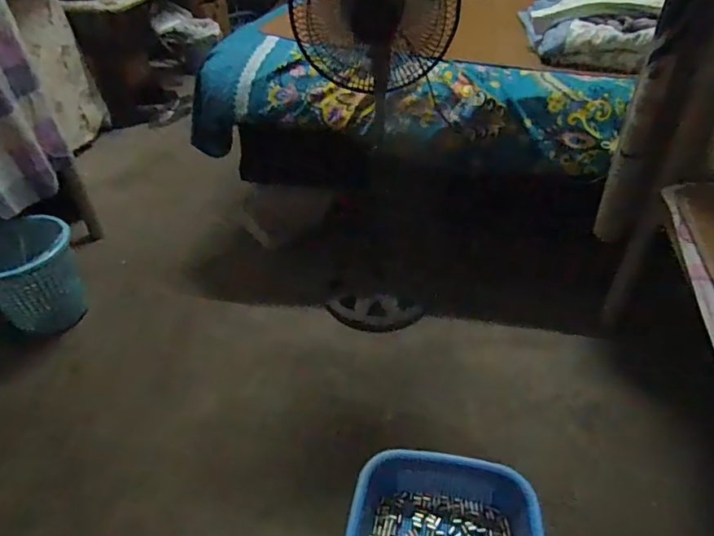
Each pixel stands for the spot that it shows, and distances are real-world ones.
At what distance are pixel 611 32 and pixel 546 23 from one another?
0.194 m

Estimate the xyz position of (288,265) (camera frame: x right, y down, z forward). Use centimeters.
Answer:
(-18.3, -1.0, 129.4)

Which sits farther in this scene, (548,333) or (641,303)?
(548,333)

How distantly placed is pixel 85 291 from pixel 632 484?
1.354 meters

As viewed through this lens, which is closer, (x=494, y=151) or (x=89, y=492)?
(x=89, y=492)

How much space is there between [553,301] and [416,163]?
46.9 centimetres

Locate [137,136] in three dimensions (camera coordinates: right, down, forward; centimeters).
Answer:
(-92.8, -56.1, 203.2)

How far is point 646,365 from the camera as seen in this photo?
102.8 centimetres

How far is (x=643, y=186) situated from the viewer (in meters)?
1.006

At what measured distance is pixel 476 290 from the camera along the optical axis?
1222mm

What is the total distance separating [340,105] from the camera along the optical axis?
111.6cm

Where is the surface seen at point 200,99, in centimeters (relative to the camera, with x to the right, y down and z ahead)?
(-38.0, -41.1, 116.2)

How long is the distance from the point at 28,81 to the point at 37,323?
0.589 m

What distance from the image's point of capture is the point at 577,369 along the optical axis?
111.4cm

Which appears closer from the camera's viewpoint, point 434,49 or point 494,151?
point 434,49

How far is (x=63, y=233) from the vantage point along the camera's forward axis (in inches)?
45.59

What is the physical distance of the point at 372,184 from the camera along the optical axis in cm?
117.5

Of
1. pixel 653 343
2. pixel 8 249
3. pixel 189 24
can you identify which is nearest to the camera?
pixel 653 343

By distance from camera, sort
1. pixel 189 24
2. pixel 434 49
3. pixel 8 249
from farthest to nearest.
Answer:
pixel 189 24 > pixel 8 249 > pixel 434 49

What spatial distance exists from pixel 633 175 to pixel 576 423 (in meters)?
0.536

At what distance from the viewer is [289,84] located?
1124 millimetres

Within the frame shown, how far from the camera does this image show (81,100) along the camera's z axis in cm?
188.6

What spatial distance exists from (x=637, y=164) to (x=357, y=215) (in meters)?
0.622
